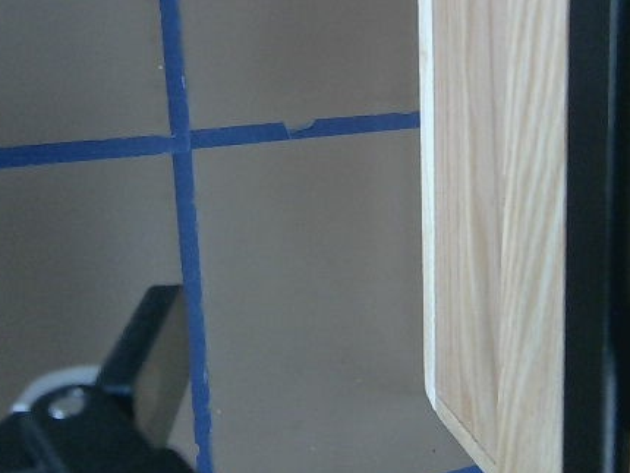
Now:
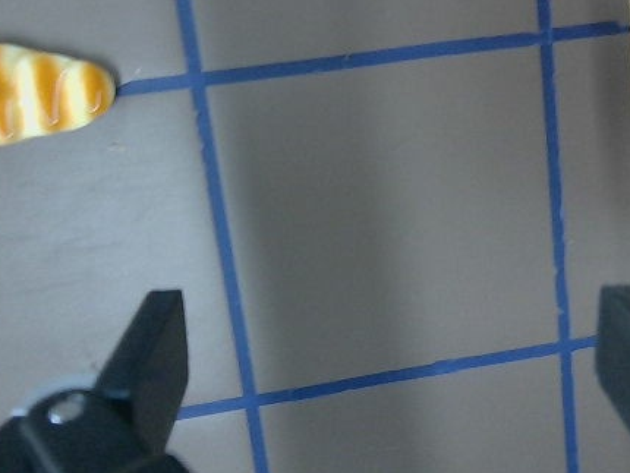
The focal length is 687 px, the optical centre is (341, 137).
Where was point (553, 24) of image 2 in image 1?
[191, 125]
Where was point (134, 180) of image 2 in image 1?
out of view
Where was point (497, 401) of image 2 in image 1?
out of view
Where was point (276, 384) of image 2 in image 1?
out of view
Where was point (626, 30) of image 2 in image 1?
[298, 137]
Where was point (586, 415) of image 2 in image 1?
out of view
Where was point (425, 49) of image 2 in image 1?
out of view
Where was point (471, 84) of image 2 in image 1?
[67, 204]
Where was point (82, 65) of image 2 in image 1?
out of view
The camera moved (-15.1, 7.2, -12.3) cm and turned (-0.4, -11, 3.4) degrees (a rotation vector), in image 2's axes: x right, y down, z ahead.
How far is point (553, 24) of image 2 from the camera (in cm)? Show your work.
In image 1: (191, 125)
Lens distortion: small
Without the rotation = (191, 125) rotated by (0.4, 11, -3.4) degrees = (325, 125)
Disparity in x = 325 - 553 = -228 px
Pixels from centre = 325 - 341 = -16 px
Depth = (focal length * move right - pixels from centre * move ahead) / disparity = (687 * (-15.1) - (-16) * (-12.3)) / (-228) = (-10373.7 - 196.8) / (-228) = -10570.5 / (-228) = 46.4 cm
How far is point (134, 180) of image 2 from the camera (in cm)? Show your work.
In image 1: out of view, so can't triangulate
Depth: about 44.7 cm
